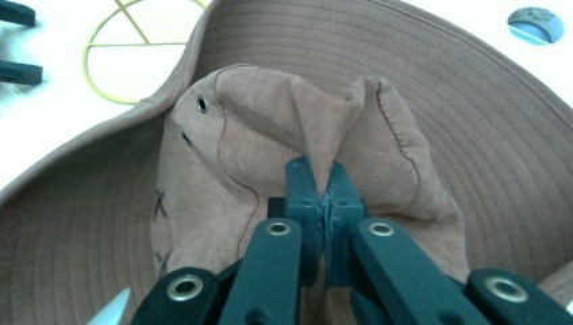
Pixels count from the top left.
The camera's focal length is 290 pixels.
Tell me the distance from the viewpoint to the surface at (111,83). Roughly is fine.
approx. 13 inches
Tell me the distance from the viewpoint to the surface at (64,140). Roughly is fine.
approx. 12 inches
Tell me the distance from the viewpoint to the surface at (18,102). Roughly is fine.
approx. 13 inches
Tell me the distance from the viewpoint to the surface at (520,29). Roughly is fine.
approx. 11 inches
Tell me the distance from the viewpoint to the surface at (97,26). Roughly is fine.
approx. 14 inches
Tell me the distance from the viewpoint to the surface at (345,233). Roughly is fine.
approx. 3 inches
